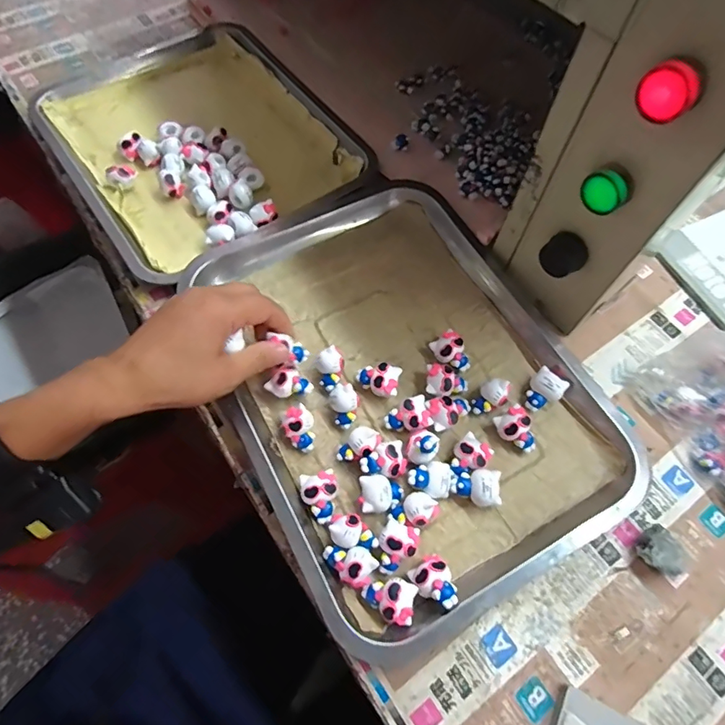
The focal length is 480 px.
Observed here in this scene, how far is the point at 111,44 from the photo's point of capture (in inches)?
24.15

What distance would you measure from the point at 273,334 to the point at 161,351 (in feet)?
0.31

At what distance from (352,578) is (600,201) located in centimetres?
29.1

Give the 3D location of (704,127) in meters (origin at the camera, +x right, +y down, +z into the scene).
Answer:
(0.178, -0.122, 0.251)

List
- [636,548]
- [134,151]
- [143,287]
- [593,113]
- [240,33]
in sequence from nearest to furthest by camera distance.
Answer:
1. [593,113]
2. [636,548]
3. [143,287]
4. [134,151]
5. [240,33]

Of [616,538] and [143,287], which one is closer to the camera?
[616,538]

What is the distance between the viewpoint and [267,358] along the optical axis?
0.35 m

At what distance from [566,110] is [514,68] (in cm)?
30.2

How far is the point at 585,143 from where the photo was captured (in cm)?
31.2

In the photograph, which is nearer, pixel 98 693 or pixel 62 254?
pixel 98 693

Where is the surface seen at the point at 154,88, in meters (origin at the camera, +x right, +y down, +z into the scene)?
(-0.243, -0.320, 0.564)

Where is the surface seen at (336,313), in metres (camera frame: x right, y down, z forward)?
(-0.023, -0.044, 0.427)

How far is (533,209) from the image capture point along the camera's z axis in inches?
14.76

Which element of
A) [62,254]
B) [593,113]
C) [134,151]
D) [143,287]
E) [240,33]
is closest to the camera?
[593,113]

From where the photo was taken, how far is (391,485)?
0.35m

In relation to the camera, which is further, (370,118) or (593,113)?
(370,118)

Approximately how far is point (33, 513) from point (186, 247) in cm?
25.3

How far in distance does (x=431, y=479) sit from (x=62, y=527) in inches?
9.67

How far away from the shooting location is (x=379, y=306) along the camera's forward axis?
429 millimetres

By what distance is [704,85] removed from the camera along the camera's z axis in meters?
0.24

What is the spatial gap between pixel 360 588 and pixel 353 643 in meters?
0.03

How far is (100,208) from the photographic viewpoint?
463mm

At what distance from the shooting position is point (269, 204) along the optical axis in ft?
1.49
